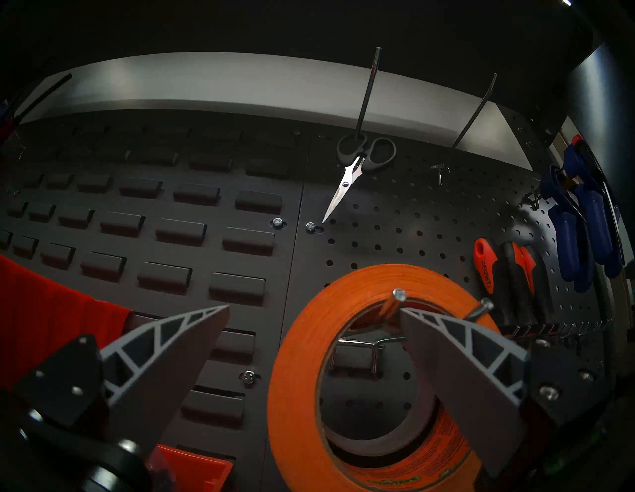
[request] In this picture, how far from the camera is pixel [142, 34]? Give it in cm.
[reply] about 36.5 centimetres
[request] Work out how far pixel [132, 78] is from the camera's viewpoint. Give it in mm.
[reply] about 564 millimetres
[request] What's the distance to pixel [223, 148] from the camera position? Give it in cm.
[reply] about 30.4 centimetres
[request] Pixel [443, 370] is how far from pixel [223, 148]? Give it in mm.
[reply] about 325 millimetres
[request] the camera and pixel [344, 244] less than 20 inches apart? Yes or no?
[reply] yes
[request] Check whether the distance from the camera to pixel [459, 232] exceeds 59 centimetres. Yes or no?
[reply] no
